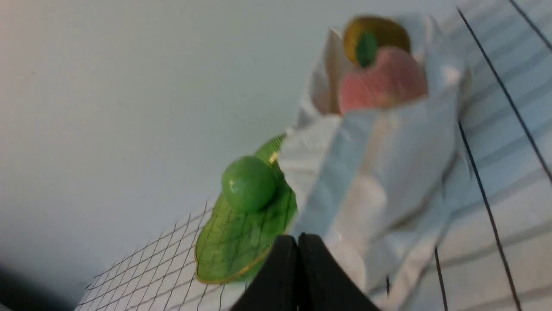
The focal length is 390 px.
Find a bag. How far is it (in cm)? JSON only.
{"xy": [374, 165], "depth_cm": 29.9}
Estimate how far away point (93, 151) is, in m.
0.700
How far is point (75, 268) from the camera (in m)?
0.925
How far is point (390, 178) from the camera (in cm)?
30.3
